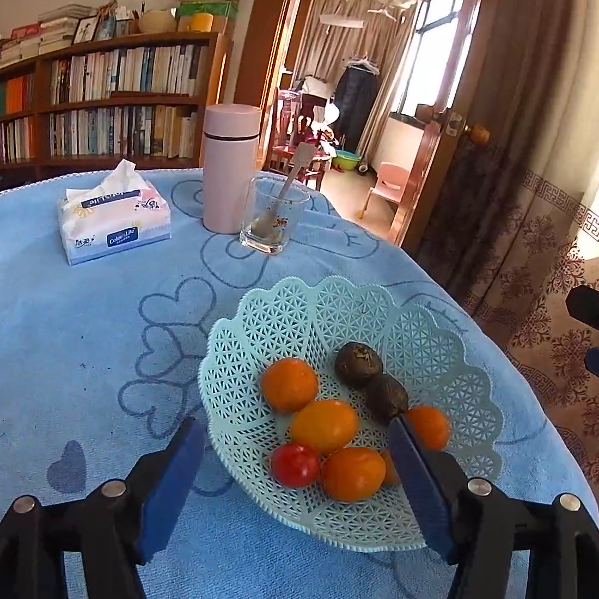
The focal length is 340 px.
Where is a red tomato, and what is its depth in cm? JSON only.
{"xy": [294, 464], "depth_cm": 18.4}
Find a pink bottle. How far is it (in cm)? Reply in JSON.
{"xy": [231, 128], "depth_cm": 30.7}
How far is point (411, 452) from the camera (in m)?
0.090
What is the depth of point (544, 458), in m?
0.229
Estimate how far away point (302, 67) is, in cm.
376.2
